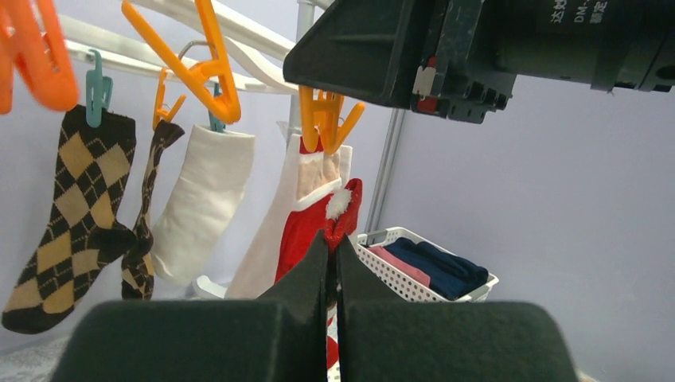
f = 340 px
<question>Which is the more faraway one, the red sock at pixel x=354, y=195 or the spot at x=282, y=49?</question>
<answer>spot at x=282, y=49</answer>
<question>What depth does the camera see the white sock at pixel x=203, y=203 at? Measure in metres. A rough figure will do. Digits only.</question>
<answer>0.45</answer>
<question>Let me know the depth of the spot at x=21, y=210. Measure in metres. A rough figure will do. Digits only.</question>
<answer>0.44</answer>
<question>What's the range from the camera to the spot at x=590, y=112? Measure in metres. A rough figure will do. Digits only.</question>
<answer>0.67</answer>
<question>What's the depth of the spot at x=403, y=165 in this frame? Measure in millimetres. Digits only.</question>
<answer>966</answer>
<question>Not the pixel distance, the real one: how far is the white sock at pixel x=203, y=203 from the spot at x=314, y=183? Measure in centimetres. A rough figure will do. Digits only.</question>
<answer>23</answer>
